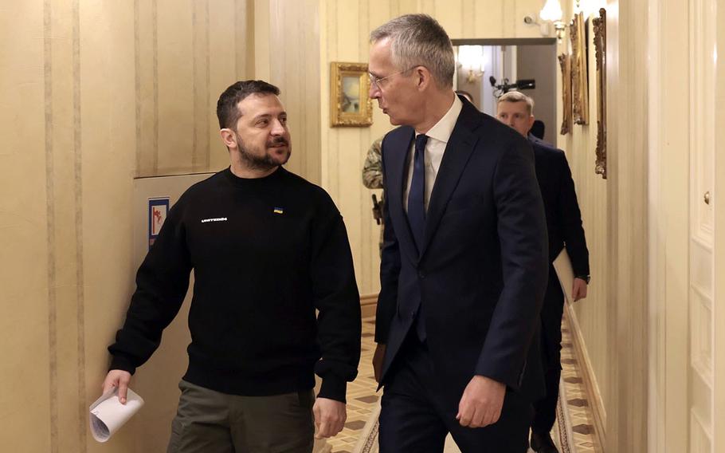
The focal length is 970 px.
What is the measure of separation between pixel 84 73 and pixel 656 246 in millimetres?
1822

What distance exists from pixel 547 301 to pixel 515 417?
2.02m

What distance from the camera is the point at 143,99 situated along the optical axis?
3.30 metres

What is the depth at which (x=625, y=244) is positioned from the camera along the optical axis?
3.41 meters

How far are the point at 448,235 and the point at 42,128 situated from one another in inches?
44.8

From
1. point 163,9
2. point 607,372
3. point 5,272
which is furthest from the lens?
point 607,372

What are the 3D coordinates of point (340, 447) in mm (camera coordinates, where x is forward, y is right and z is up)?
(5262, -119, -1203)

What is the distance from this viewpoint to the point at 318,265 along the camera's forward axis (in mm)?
3021

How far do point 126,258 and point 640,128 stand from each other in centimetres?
175

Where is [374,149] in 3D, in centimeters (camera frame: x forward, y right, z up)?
(857, 10, 68)

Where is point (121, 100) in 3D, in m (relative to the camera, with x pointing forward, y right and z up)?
(3.12, -0.78, 0.41)

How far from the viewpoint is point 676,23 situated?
2879 millimetres

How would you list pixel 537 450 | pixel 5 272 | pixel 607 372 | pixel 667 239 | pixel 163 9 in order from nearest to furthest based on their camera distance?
pixel 5 272 → pixel 667 239 → pixel 163 9 → pixel 607 372 → pixel 537 450

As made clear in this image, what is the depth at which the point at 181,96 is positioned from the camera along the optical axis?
11.8ft

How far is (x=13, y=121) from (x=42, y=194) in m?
0.24

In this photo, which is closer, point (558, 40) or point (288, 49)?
point (288, 49)

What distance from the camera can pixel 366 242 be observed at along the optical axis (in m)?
9.69

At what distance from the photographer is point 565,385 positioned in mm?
6723

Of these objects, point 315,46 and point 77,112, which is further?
point 315,46

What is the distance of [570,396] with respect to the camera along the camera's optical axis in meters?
6.37

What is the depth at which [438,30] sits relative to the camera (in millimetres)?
2805

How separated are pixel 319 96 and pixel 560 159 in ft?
4.39
